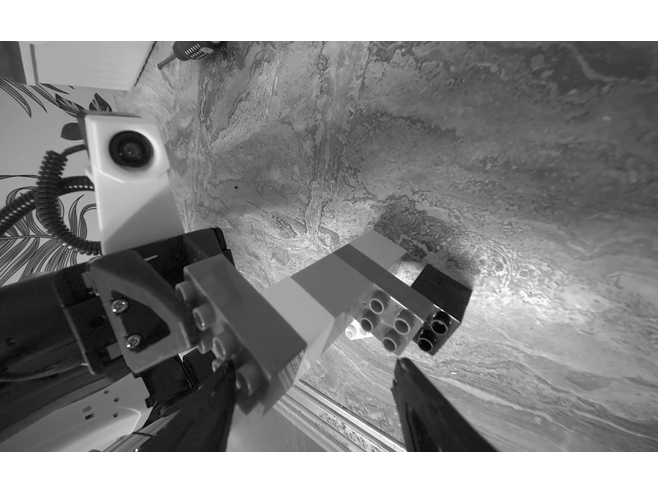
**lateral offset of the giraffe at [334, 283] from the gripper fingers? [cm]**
Right: 0.8 centimeters.

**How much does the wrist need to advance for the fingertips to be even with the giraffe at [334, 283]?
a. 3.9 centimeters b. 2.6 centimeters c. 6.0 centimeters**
a

